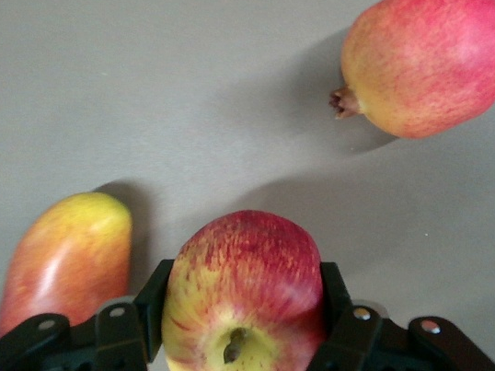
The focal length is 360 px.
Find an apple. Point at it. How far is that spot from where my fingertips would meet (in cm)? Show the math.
Where the fingertips would meet: at (248, 288), depth ≈ 16.4 cm
Apple: at (244, 302), depth ≈ 11.6 cm
Ahead = object depth - fingertip depth = 11.6 - 16.4 = -4.8 cm
Right of the fingertips ≈ 0.2 cm
Down from the fingertips ≈ -1.4 cm
Distance = sqrt(ahead^2 + right^2 + down^2) = sqrt((-4.8)^2 + 0.2^2 + (-1.4)^2) = 5.0 cm
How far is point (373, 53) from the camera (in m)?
0.156
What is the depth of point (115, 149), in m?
0.227
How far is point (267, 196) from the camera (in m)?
0.225
